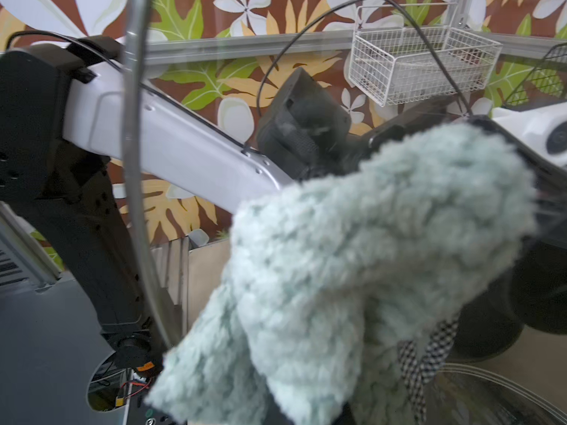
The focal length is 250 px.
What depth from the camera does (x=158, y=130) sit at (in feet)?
0.67

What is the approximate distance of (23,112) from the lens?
18.2cm

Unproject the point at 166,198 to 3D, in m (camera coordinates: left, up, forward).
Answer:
(0.275, 0.031, 0.629)

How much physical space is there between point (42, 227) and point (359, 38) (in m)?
0.56

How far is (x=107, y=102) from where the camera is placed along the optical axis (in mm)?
186

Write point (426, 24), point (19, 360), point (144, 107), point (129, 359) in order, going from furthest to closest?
point (426, 24), point (19, 360), point (129, 359), point (144, 107)

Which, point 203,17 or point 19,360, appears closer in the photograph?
point 203,17

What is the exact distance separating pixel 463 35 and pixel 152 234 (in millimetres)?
861

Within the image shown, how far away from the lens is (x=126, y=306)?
0.32 m

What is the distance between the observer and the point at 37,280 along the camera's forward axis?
611 millimetres

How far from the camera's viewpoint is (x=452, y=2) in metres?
0.56

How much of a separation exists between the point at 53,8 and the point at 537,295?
62.7 cm

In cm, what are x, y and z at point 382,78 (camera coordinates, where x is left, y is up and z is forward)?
(-18.9, 23.7, 46.3)

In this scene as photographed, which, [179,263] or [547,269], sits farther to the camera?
[179,263]

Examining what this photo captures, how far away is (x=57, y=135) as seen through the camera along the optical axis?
195mm

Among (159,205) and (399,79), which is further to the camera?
(159,205)

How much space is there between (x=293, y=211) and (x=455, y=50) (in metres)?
0.75

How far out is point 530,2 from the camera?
0.44 metres

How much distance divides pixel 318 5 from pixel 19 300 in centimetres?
84.9

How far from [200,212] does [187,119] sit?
489mm

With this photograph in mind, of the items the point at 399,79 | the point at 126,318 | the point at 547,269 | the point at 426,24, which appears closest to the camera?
the point at 547,269

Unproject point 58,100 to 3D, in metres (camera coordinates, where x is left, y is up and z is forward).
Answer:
(0.147, 0.068, 0.179)

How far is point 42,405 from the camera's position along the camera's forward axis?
432mm
